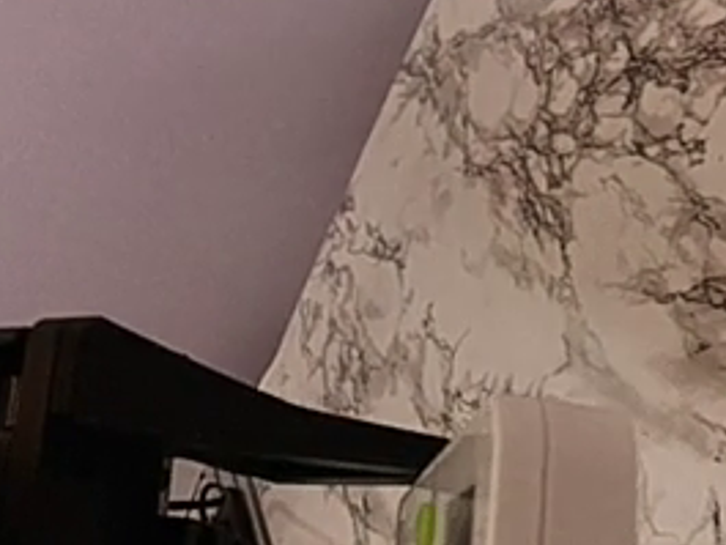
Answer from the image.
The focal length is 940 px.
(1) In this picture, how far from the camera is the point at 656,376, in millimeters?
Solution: Approximately 341 mm.
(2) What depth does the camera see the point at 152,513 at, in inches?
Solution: It's 7.6 in away.
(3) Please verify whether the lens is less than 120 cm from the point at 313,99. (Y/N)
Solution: Y
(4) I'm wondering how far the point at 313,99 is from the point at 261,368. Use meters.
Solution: About 0.249 m.
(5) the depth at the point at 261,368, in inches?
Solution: 34.1 in from the camera.
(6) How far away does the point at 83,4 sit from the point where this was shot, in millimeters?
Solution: Its depth is about 737 mm.
